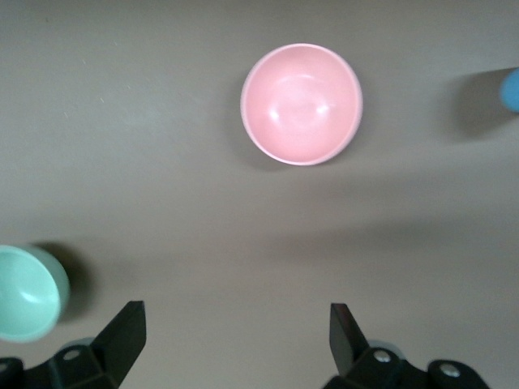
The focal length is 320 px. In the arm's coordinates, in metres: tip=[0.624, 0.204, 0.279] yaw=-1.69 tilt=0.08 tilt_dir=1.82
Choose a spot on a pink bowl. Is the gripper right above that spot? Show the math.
Pink bowl: at (301, 105)
Going straight down, the gripper lands at: (266, 210)
Gap right in the picture ≈ 0.047 m
Gap up in the picture ≈ 0.139 m
Picture right, in the arm's axes = (cos(yaw), sin(yaw)) = (cos(-1.69), sin(-1.69)) = (-0.119, -0.993)
Picture up, in the arm's axes = (-sin(yaw), cos(yaw)) = (0.993, -0.119)
Move = gap right × picture right + gap up × picture up = 0.047 × (-0.119, -0.993) + 0.139 × (0.993, -0.119) = (0.132, -0.063) m
Target = tip + move = (0.624, 0.204) + (0.132, -0.063) = (0.756, 0.141) m
Length of the move = √(0.132² + (-0.063)²) = 0.146 m
Lined up (within 0.02 m)? 0.146 ≥ 0.02, so no
